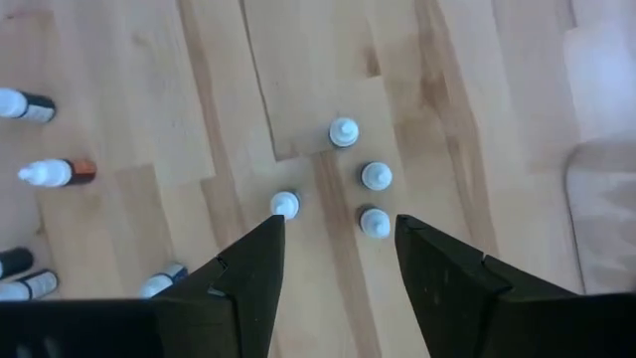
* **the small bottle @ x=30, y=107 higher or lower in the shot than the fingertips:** higher
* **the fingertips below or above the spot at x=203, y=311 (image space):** above
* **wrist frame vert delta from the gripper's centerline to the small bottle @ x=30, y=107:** up: 1.0 inches
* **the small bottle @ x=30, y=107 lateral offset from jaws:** left: 7.9 inches
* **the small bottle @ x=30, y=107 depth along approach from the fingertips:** 4.6 inches
